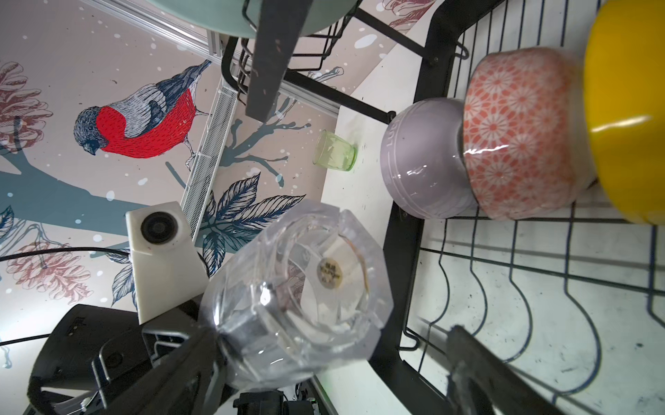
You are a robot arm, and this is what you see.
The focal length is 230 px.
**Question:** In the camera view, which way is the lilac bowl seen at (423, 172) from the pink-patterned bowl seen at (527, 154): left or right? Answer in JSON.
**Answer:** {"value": "left"}

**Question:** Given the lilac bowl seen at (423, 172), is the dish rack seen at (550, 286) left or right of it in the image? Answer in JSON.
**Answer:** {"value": "right"}

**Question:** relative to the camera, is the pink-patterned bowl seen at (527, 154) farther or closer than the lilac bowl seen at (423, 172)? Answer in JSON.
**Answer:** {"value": "closer"}

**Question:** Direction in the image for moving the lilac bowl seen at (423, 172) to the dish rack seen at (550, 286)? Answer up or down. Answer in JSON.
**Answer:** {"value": "down"}

